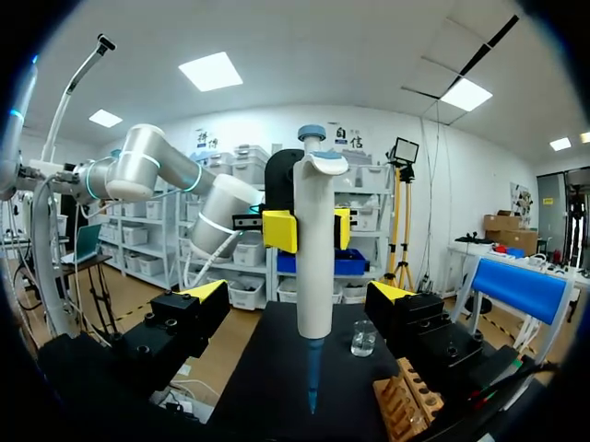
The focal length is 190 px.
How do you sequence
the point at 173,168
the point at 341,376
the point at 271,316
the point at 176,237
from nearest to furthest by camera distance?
1. the point at 341,376
2. the point at 173,168
3. the point at 271,316
4. the point at 176,237

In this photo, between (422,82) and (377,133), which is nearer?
(422,82)

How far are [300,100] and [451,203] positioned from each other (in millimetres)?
2630

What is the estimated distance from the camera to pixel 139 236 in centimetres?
223.0

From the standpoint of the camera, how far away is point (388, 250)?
1.74 meters

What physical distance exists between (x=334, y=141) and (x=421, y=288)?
2.35 metres

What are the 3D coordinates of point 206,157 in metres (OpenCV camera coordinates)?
(-1.334, -0.836, 2.481)

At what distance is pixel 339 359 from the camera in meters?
0.37

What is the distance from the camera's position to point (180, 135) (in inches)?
99.63

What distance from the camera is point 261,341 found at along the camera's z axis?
0.45 metres

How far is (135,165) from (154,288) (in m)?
2.62

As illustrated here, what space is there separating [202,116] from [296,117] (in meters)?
1.51

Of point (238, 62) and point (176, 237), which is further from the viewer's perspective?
point (176, 237)

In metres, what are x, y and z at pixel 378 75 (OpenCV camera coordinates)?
(0.866, -1.521, 1.592)

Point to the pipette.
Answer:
[314, 248]

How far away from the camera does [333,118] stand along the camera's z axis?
235.8 cm

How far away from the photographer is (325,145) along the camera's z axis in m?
2.36

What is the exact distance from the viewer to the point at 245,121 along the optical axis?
245.1 cm
